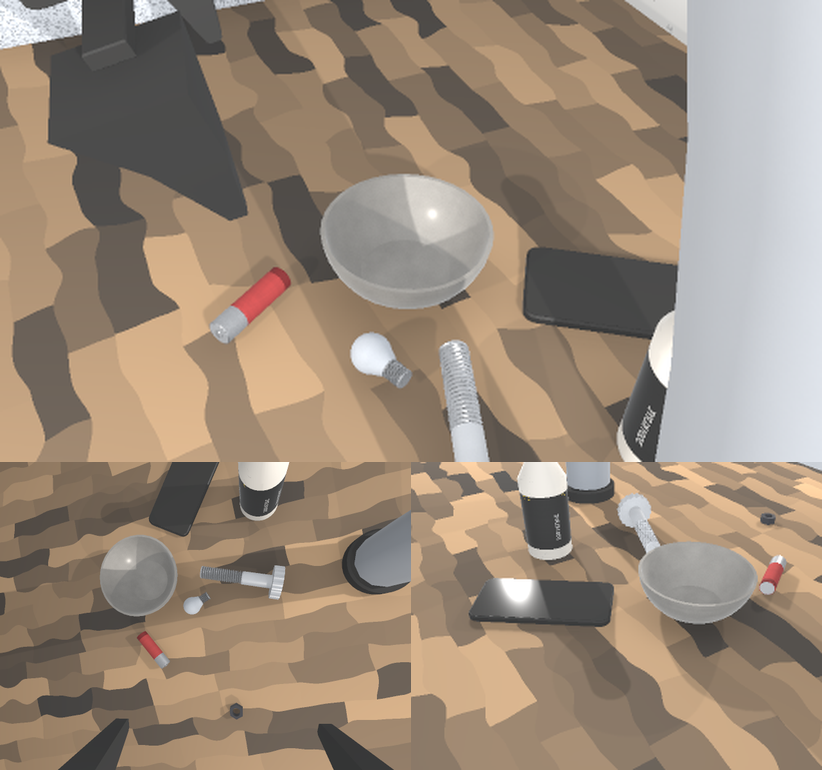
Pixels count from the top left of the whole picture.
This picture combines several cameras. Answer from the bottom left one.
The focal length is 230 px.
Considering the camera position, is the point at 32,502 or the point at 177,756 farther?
the point at 32,502

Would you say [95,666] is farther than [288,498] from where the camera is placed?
Yes

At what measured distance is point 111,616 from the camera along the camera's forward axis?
15.92 inches

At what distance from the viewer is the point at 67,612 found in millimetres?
419

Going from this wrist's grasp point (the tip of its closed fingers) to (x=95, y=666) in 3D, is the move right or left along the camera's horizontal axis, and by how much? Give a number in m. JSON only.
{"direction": "left", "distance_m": 0.201}

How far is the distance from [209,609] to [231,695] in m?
0.141

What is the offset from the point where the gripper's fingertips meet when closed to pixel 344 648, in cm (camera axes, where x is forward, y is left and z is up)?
(23.4, -19.5, 0.3)

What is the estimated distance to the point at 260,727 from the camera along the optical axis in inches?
14.03

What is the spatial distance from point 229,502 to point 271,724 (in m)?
0.355

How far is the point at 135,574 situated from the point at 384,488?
1.310 feet

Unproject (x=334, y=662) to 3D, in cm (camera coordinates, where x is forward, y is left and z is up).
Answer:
(34.2, -19.0, -6.8)

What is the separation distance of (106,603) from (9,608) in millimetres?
201

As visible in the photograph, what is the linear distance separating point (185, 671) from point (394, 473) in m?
0.427

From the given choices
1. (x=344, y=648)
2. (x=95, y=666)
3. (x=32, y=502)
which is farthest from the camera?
(x=32, y=502)

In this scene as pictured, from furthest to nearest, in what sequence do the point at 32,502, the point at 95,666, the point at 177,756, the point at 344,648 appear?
the point at 32,502, the point at 95,666, the point at 177,756, the point at 344,648

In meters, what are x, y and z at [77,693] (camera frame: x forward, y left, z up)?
(0.411, 0.228, -0.136)

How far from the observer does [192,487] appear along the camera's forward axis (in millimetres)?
378

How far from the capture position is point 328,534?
348mm

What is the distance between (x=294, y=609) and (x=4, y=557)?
539 millimetres

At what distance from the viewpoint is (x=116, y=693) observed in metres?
0.398

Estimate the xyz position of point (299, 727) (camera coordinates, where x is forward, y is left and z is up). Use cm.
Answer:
(34.7, -14.0, -16.8)

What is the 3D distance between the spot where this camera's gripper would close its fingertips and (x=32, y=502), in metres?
0.542

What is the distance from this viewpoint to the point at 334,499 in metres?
0.348

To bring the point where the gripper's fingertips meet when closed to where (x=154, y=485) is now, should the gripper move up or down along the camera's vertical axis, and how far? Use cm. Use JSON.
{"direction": "up", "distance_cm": 27.5}

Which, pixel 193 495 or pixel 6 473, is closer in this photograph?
pixel 193 495

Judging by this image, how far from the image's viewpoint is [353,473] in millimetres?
345

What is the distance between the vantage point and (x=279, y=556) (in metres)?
0.360
